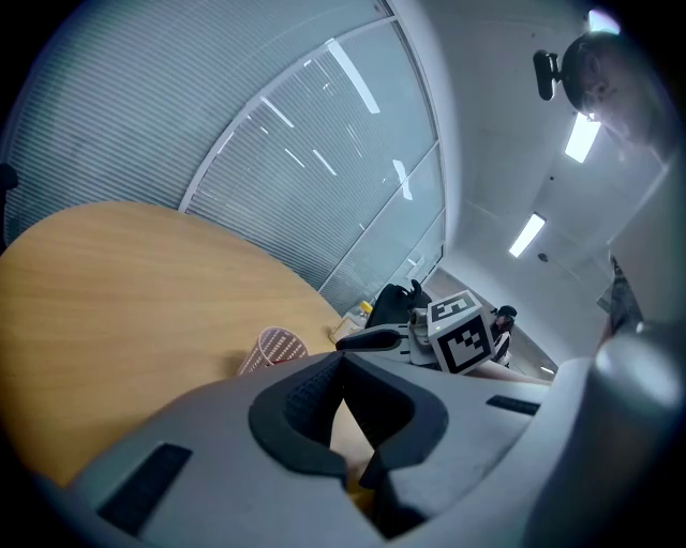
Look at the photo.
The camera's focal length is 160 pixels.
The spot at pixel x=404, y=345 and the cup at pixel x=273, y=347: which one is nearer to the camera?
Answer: Pretty sure it's the spot at pixel x=404, y=345.
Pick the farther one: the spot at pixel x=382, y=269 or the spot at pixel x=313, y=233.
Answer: The spot at pixel x=382, y=269, by depth.
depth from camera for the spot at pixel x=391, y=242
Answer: Estimated at 64.4 inches.
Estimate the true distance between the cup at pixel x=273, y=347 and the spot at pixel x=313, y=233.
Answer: Around 33.9 inches, point to point.
